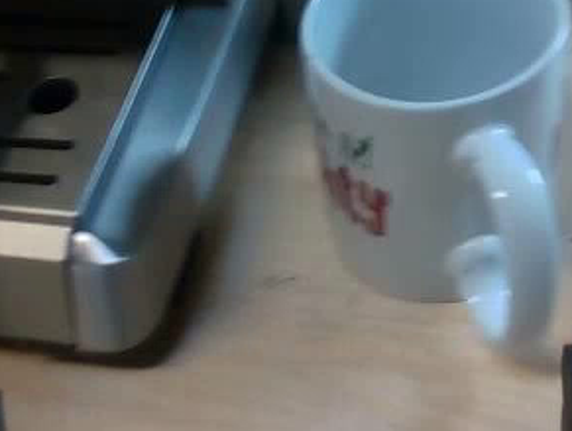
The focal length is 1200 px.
**Question:** Length of the straight line joining the white mug located at <429, 119> and point <130, 184> (m)?
**Answer:** Approx. 0.106 m

**Question:** Let me check the distance from point <476, 286> to point <48, 426>. [m]
**Answer:** Approx. 0.149 m

**Question:** Distance of the white mug located at <429, 119> from the lens (m)?
**Answer:** Approx. 0.346 m

**Question:** quick q: point <130, 184> under 0.6 m from the cam?
**Answer:** Yes

